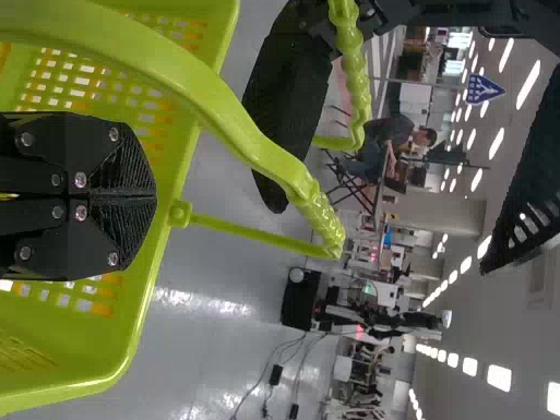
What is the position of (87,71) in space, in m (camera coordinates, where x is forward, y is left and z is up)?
(0.390, 0.173, 0.126)

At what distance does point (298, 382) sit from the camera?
18.791ft

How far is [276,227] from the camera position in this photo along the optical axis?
3737 mm

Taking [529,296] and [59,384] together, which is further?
[529,296]

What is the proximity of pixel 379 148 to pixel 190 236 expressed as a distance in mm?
2852

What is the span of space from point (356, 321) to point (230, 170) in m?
2.517

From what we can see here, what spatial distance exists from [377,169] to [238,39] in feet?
8.258

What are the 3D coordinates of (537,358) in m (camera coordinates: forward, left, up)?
(4.533, -2.773, -1.604)

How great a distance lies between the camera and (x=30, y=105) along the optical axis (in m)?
0.389

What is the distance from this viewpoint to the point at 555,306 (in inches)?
170.47

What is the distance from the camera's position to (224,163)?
254.1 cm

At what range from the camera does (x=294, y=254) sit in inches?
174.21

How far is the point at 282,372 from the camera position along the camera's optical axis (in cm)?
477.9

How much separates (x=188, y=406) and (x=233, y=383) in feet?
2.369

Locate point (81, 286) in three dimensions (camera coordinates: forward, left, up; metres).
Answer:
(0.342, 0.154, -0.059)

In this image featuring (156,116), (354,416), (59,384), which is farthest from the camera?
(354,416)

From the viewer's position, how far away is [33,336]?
32.5 centimetres

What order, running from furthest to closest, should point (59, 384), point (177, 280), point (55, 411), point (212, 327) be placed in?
point (212, 327) → point (177, 280) → point (55, 411) → point (59, 384)

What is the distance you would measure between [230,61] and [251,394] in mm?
2861

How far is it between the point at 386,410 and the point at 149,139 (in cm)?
919.4

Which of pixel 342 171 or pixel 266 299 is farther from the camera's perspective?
pixel 342 171

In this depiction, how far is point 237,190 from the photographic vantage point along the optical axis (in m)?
2.790

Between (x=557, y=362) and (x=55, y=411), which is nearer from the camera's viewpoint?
(x=55, y=411)
